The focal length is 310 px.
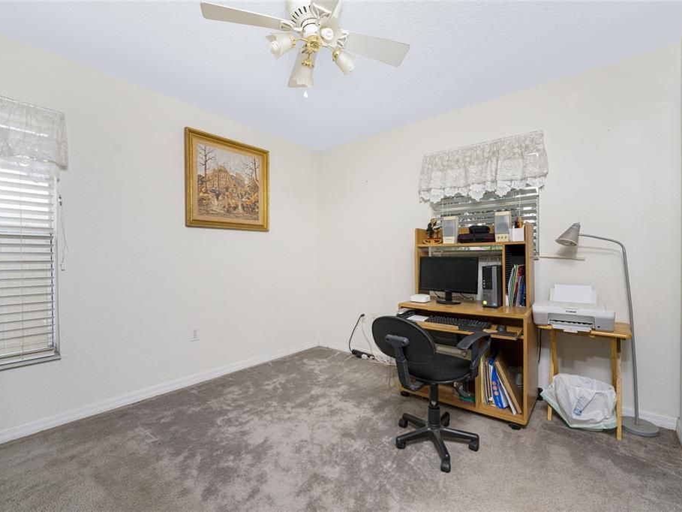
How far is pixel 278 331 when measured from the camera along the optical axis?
147 inches

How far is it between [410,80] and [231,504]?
302 centimetres

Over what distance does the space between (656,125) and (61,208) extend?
4269 millimetres

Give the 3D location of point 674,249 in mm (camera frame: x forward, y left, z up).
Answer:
(1983, -2267, 44)

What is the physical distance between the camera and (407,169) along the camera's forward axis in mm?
3352

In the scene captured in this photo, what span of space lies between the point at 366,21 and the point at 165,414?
10.1ft

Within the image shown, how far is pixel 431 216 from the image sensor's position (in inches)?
125

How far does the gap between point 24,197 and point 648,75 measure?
4428mm

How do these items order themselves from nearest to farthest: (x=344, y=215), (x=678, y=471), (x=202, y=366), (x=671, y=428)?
(x=678, y=471) → (x=671, y=428) → (x=202, y=366) → (x=344, y=215)

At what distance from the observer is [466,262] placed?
2.56 metres

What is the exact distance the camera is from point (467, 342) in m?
1.77

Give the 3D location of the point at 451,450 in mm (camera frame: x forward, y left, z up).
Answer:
(1861, -680, -1192)

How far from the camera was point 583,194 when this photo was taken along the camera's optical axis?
233 centimetres

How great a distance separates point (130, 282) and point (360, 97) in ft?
8.35

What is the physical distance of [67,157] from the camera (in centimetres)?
235

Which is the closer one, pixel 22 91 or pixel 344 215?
pixel 22 91

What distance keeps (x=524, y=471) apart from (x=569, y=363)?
3.70ft

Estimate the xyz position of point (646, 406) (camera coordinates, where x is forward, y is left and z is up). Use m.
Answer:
(2.09, -2.17, -1.07)

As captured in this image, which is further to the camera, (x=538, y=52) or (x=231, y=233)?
(x=231, y=233)

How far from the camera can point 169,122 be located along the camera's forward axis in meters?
2.88

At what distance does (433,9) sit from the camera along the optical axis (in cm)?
178

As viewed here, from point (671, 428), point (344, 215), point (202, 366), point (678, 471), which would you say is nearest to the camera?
point (678, 471)

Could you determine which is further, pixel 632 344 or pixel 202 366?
pixel 202 366
